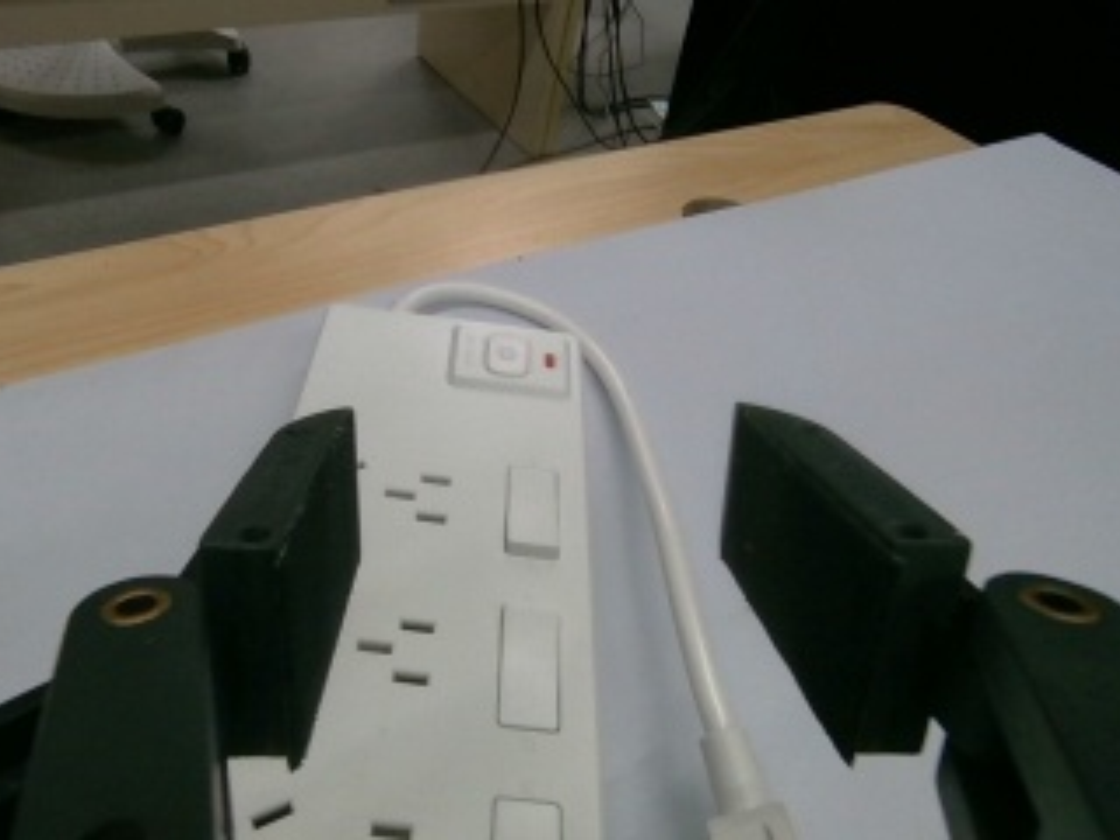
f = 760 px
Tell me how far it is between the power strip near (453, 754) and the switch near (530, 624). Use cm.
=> 3.5 cm.
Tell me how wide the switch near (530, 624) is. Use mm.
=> 13 mm.
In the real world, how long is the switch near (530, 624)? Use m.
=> 0.027 m.
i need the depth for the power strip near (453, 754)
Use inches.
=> 6.2 in.
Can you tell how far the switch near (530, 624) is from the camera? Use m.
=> 0.180 m.
